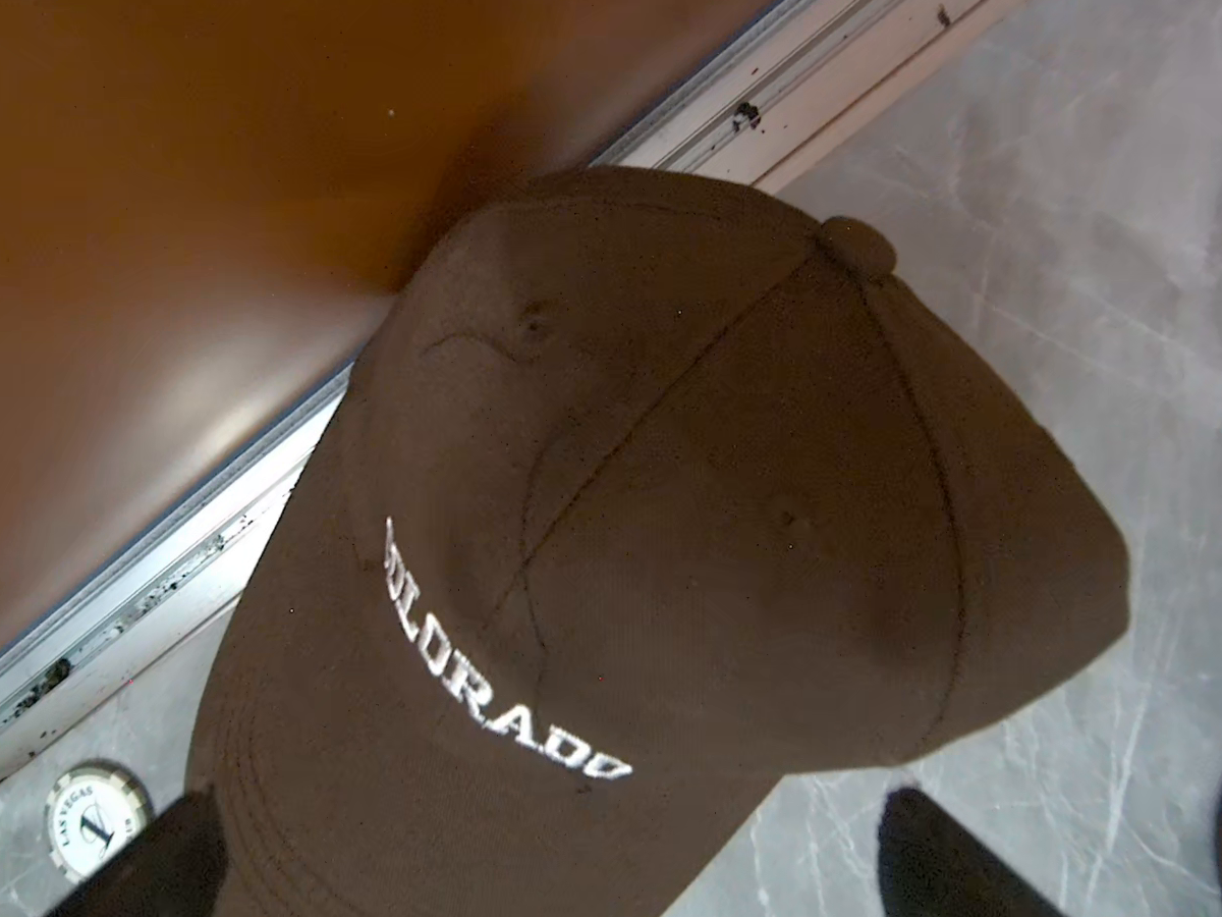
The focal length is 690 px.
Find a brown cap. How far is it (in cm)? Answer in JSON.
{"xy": [687, 540], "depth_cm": 11.4}
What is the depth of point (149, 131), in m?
0.109
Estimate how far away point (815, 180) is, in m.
0.188
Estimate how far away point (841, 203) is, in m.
0.188
